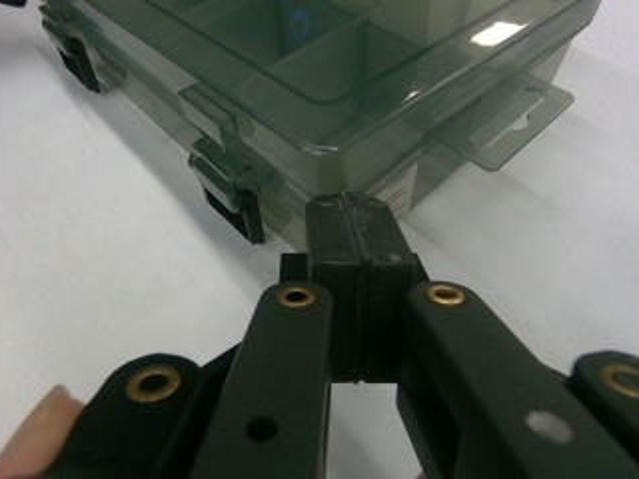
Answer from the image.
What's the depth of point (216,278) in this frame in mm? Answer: 139 millimeters
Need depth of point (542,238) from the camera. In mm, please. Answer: 143 millimeters
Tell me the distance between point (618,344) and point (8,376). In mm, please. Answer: 175 millimeters
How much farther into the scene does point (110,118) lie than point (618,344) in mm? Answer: 64 millimeters
